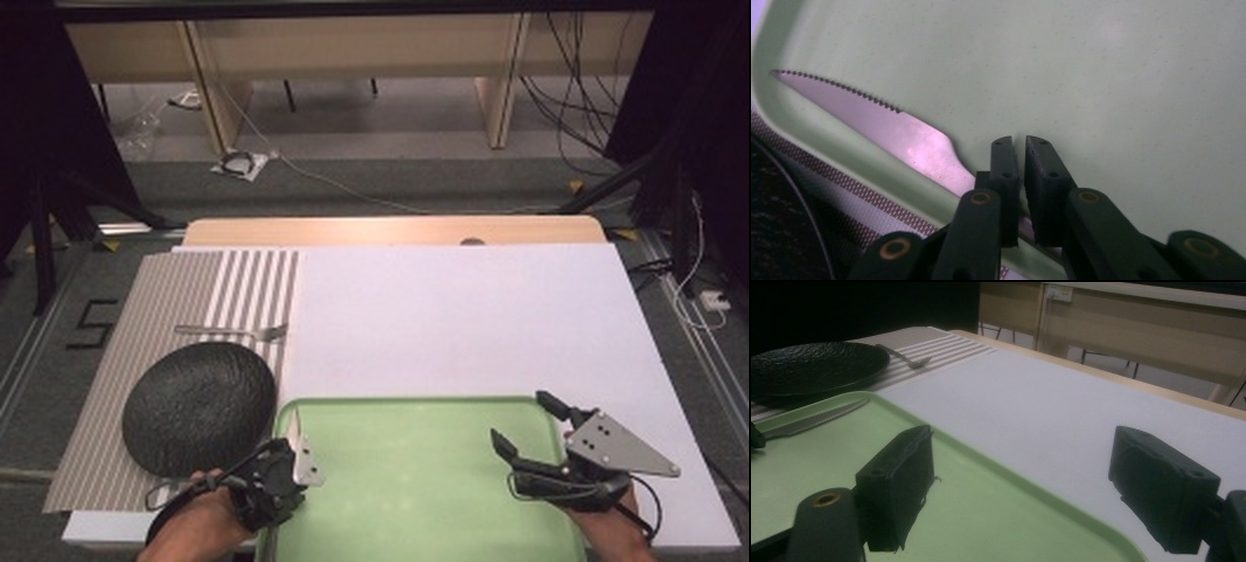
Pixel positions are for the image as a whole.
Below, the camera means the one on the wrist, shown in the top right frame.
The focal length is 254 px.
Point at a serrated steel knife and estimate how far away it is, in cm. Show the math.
Position in the image: (884, 124)
Endpoints: (866, 138), (888, 105)
Apparent size = sqrt((888 - 866)^2 + (138 - 105)^2) = 40 px
Actual size ≈ 1.9 cm
Distance = focal length * actual size / apparent size = 254 * 1.9 / 40 = 12.1 cm
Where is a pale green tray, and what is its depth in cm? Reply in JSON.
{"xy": [1130, 88], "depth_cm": 10.3}
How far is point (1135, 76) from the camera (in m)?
0.103
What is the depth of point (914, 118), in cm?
11.4
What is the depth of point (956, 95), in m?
0.113
